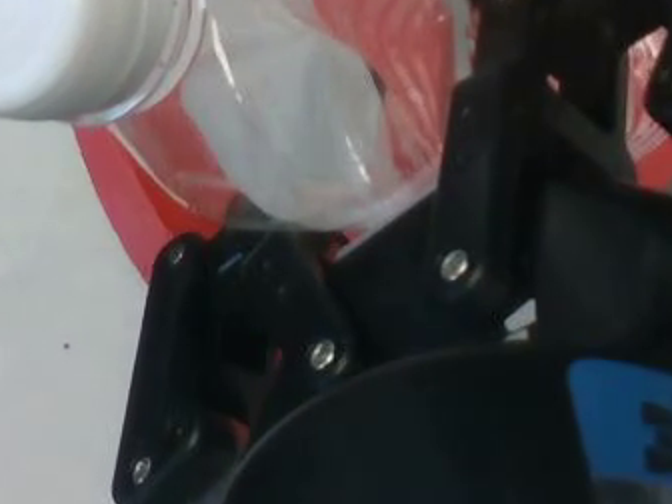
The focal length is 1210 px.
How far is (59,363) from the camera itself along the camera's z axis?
580 millimetres

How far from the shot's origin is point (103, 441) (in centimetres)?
58.0

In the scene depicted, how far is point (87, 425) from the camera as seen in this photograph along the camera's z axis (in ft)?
1.908

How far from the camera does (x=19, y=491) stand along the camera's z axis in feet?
1.966

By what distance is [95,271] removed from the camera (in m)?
0.566

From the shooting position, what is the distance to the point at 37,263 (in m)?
0.575

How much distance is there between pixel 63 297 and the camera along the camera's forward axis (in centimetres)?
57.4

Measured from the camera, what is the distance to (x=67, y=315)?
22.62 inches

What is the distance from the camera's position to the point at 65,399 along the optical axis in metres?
0.583
